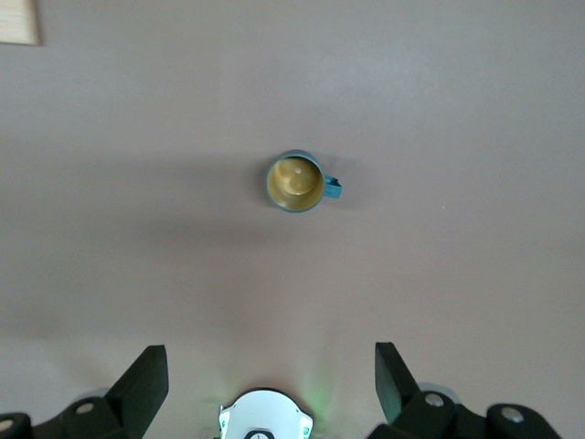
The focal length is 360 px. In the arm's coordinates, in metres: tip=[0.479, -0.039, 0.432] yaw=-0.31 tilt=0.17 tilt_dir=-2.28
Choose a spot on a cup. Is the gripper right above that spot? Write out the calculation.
Cup: at (297, 183)
Spot straight below the gripper: (302, 187)
Offset right in the picture ≈ -0.008 m
Offset up in the picture ≈ 0.007 m
Picture right, in the arm's axes = (cos(yaw), sin(yaw)) = (cos(-0.31), sin(-0.31)) = (0.952, -0.305)
Picture up, in the arm's axes = (-sin(yaw), cos(yaw)) = (0.305, 0.952)
Move = offset right × picture right + offset up × picture up = -0.008 × (0.952, -0.305) + 0.007 × (0.305, 0.952) = (-0.005, 0.009) m
Goal = tip + move = (0.479, -0.039) + (-0.005, 0.009) = (0.474, -0.030) m
Distance to move = √((-0.005)² + 0.009²) = 0.010 m
Lined up (within 0.02 m)? 0.010 < 0.02, so yes
